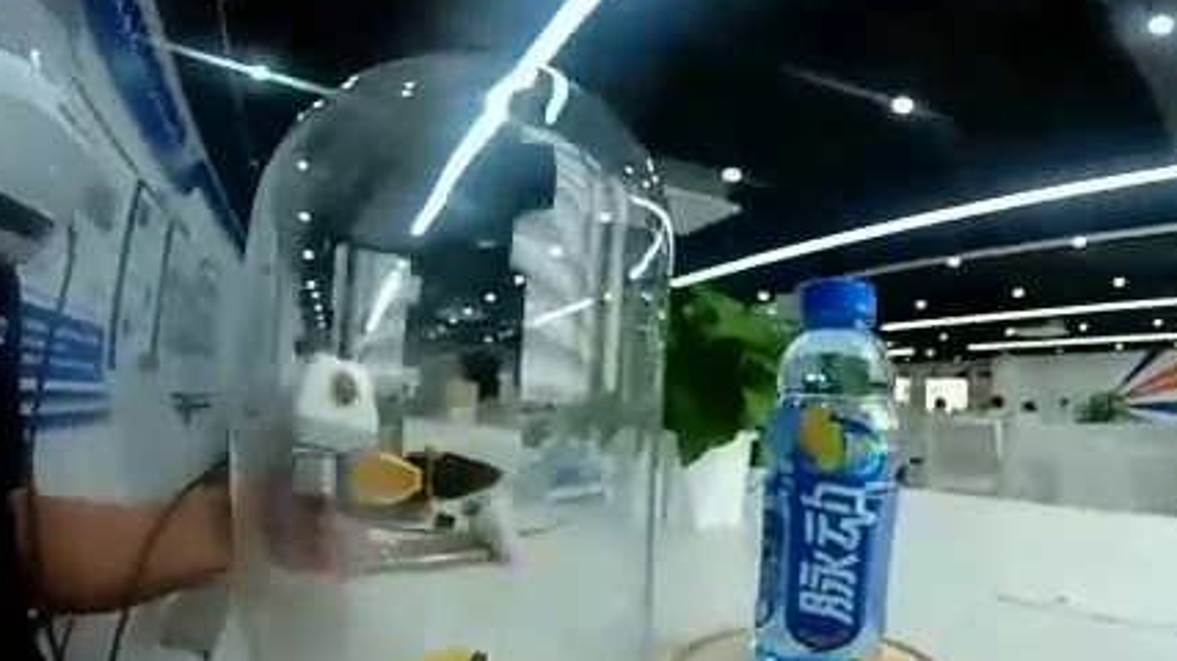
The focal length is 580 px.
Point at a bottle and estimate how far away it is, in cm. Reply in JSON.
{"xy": [831, 425], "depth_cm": 26.2}
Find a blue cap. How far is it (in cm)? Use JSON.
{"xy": [844, 301], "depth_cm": 27.8}
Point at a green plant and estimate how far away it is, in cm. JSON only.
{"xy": [720, 342], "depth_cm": 67.6}
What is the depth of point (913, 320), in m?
4.954
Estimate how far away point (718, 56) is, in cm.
281.3
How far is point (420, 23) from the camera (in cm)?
244.1
